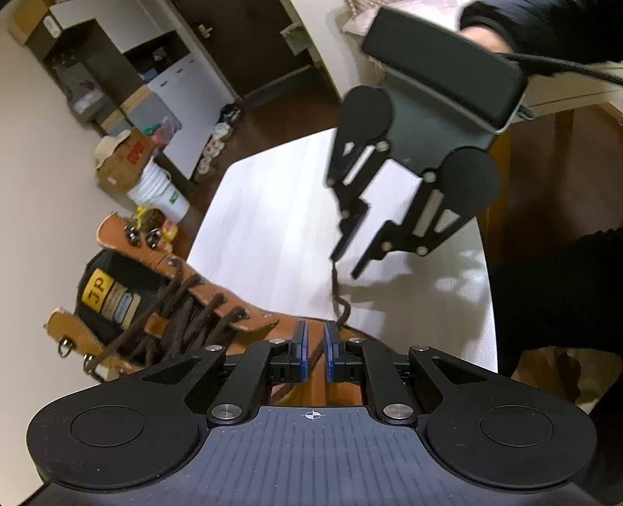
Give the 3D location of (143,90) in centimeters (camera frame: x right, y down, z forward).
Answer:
(-141.0, -138.4, 180.4)

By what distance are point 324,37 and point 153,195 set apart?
62.78 inches

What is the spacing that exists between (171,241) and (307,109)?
1492 mm

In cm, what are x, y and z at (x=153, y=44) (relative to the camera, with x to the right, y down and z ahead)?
(-169.2, -224.8, 209.0)

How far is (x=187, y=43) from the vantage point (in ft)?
8.449

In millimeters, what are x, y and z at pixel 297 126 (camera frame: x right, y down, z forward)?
(-128, -999, 2064)

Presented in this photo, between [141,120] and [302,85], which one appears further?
[302,85]

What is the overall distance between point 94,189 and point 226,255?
74.92 inches

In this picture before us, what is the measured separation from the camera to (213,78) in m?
2.952

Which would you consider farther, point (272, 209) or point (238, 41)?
point (238, 41)

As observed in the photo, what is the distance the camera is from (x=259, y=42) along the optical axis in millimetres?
2785

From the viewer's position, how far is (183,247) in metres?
1.749

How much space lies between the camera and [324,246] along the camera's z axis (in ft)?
1.029

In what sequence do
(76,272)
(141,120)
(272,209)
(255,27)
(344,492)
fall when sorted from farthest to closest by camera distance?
(255,27) > (141,120) > (76,272) > (272,209) > (344,492)

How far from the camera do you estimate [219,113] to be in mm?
2907

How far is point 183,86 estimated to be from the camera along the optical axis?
91.21 inches

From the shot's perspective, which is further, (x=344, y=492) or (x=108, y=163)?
(x=108, y=163)

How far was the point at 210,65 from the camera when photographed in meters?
2.919

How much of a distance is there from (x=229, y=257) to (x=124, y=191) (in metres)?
1.803

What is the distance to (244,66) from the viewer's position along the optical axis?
3036 mm

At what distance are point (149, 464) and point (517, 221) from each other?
1172mm

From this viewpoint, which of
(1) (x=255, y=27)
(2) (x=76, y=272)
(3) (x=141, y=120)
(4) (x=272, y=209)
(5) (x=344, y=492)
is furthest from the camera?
(1) (x=255, y=27)

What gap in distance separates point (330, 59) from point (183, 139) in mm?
1378
